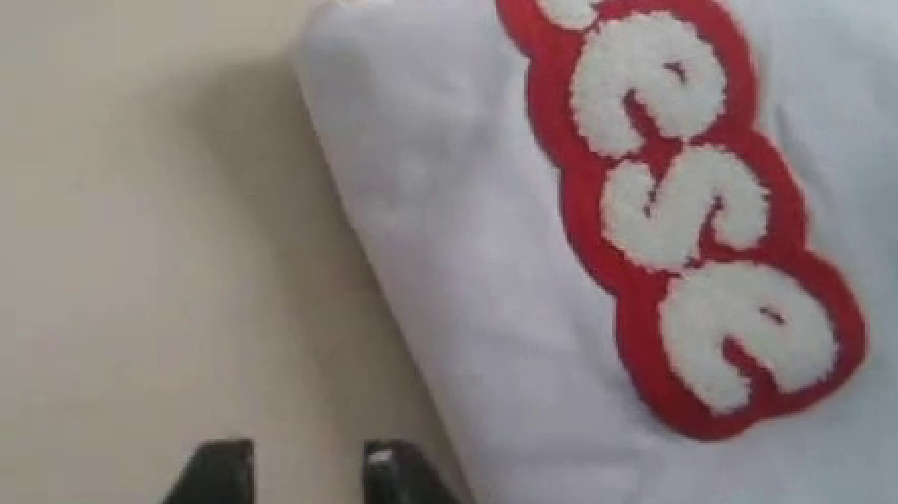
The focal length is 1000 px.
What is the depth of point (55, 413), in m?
0.29
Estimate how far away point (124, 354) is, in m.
0.29
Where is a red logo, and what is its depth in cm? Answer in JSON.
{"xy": [740, 328], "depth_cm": 27.0}
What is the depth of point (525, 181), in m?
0.28
